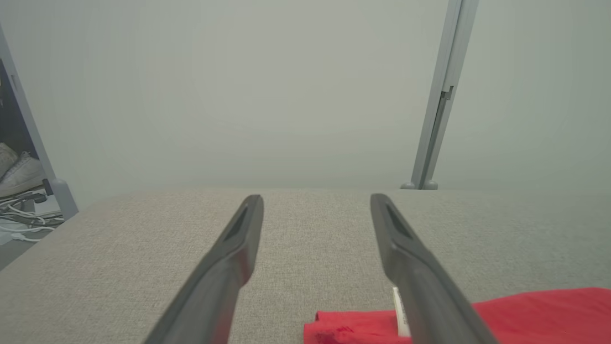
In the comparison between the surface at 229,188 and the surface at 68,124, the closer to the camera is the surface at 229,188.
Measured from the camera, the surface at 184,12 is 59.3 centimeters away.
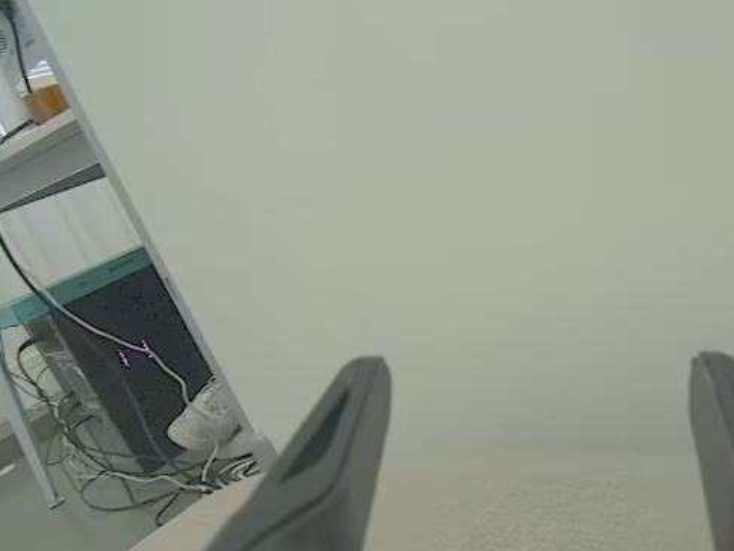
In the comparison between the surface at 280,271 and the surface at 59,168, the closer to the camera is the surface at 280,271.
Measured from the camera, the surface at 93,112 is 113.9 centimeters away.
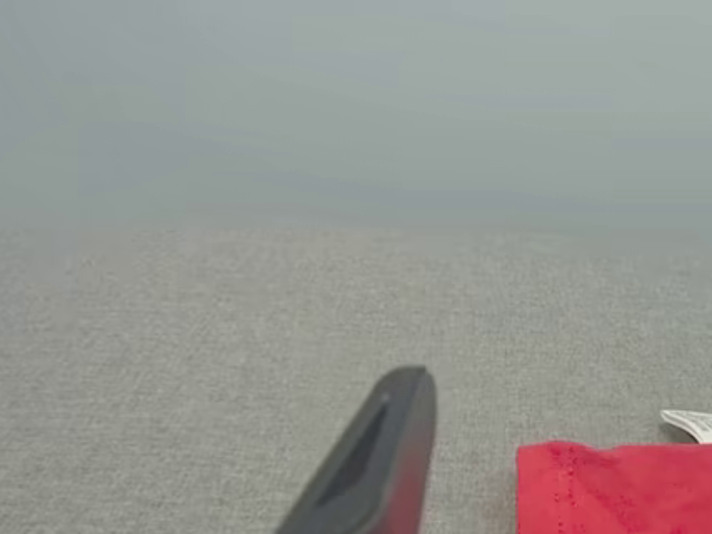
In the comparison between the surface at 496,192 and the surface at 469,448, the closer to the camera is the surface at 469,448.
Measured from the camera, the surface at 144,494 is 27.2 centimeters away.
